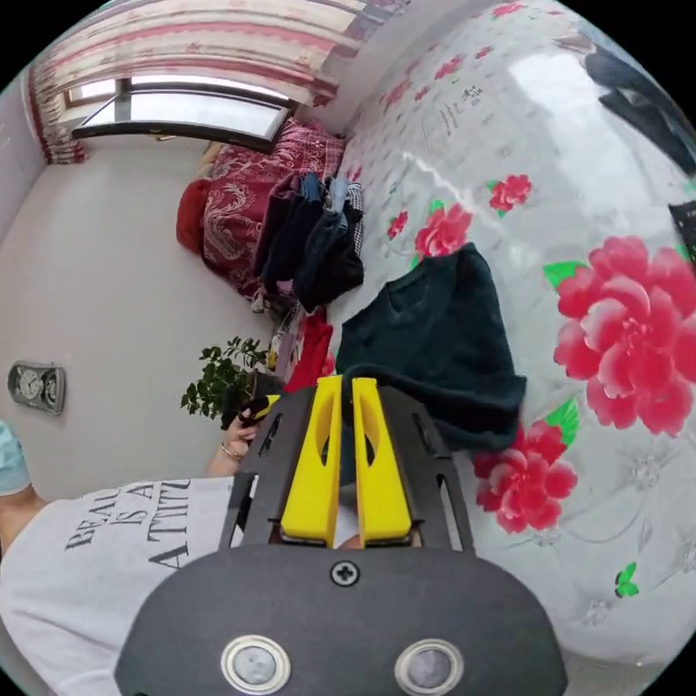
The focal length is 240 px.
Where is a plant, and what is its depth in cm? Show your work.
Location: (222, 379)
Opposite edges: (203, 368), (250, 389)
Apparent span = sqrt((250 - 203)^2 + (389 - 368)^2) = 51 px
Physical span: about 26.9 cm
Distance = focal length * physical span / apparent span = 240 * 26.9 / 51 = 126.6 cm
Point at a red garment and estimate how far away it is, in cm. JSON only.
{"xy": [316, 332], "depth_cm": 103.7}
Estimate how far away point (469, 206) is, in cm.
41.6
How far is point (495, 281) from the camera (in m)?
0.362
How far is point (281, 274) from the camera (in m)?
0.985
